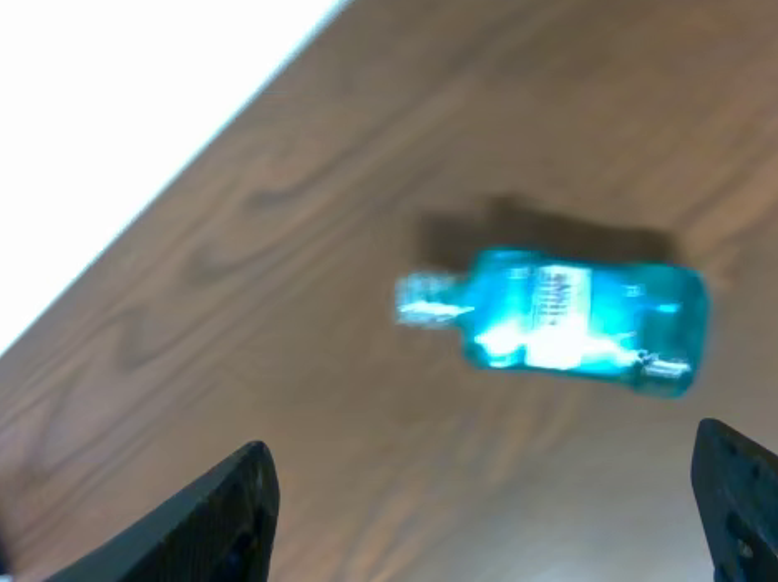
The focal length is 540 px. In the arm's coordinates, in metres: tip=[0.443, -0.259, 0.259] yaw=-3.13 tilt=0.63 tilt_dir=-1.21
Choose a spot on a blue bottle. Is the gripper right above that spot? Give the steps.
Blue bottle: pixel (553, 315)
Spot straight below the gripper: (568, 397)
Offset right in the picture ≈ -0.003 m
Offset up in the picture ≈ 0.049 m
Picture right, in the arm's axes = (cos(yaw), sin(yaw)) = (cos(-3.13), sin(-3.13)) = (-1.000, -0.012)
Picture up, in the arm's axes = (-sin(yaw), cos(yaw)) = (0.012, -1.000)
Move = offset right · picture right + offset up · picture up = -0.003 · (-1.000, -0.012) + 0.049 · (0.012, -1.000) = (0.004, -0.049) m
Target = tip + move = (0.443, -0.259) + (0.004, -0.049) = (0.447, -0.308) m
Distance to move = √(0.004² + (-0.049)²) = 0.049 m
Lined up (within 0.02 m)? 0.049 ≥ 0.02, so no
